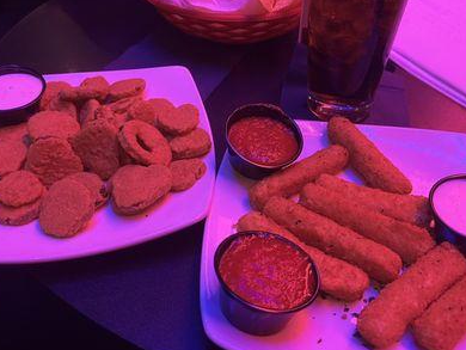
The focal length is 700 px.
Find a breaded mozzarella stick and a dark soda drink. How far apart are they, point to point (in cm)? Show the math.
Breaded mozzarella stick: pixel (335, 239), depth ≈ 43.5 cm
Dark soda drink: pixel (353, 20), depth ≈ 49.7 cm
Offset in the image plane ≈ 14.7 cm
Depth offset = 49.7 - 43.5 = 6.2 cm
Total distance = √(offset in the image plane² + depth offset²) = √(14.7² + 6.2²) = 16.0 cm
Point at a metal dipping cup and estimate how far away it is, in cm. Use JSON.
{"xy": [251, 311], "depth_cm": 37.1}
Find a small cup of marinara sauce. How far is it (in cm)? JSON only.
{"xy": [263, 281], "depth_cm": 39.1}
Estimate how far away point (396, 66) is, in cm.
60.8
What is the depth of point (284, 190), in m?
0.464
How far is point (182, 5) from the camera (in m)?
0.586
